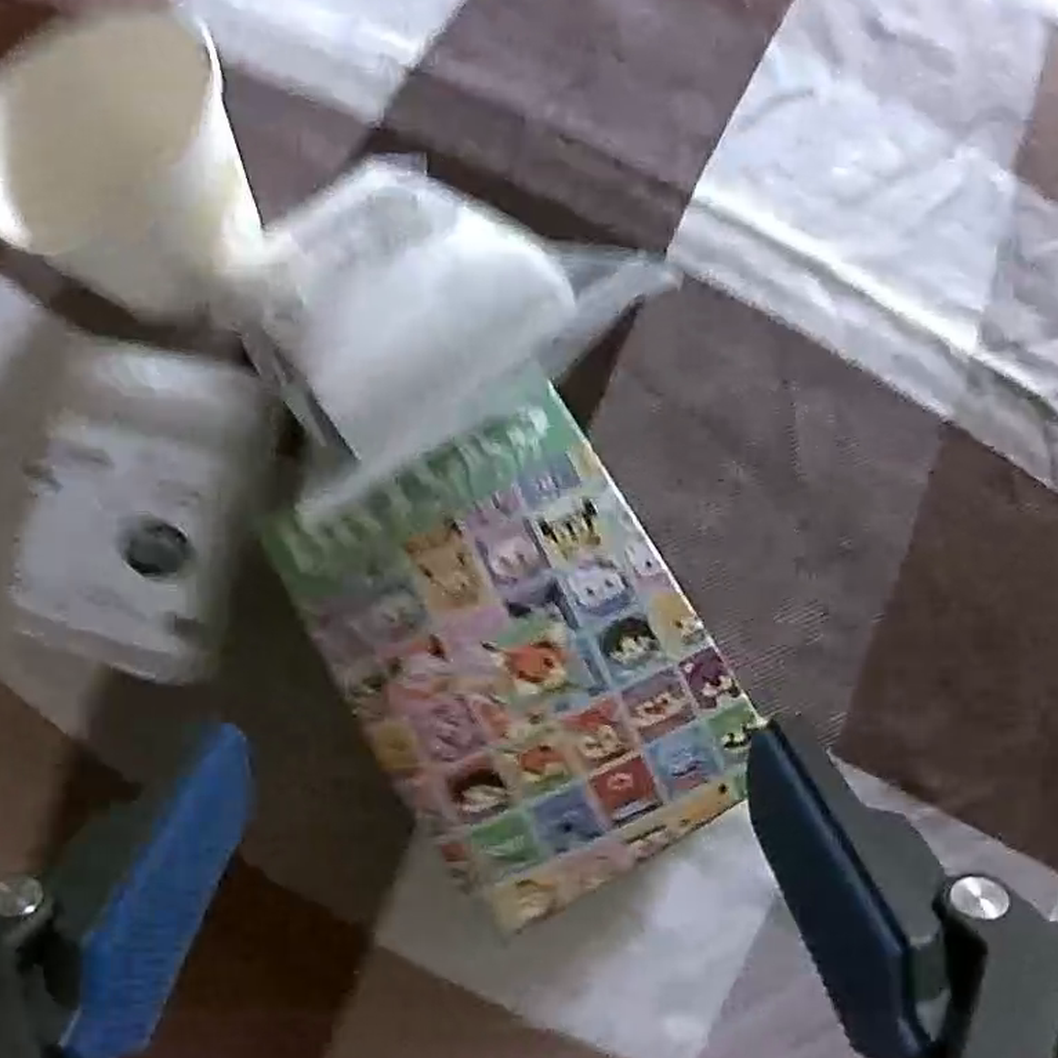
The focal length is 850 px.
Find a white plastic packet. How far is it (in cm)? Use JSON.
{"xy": [397, 310], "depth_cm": 17.4}
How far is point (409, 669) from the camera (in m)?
0.180
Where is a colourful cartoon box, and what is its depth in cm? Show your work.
Pixel: (526, 671)
Opposite edges: (369, 742), (665, 565)
Size in the image = sqrt((665 - 369)**2 + (742 - 565)**2) = 345 px
Actual size ~ 7.6 cm
Depth = focal length * actual size / size in the image = 850 * 7.6 / 345 = 18.7 cm
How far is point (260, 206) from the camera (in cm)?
24.6
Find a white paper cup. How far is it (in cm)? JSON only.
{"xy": [97, 141], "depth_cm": 20.6}
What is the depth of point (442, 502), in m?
0.187
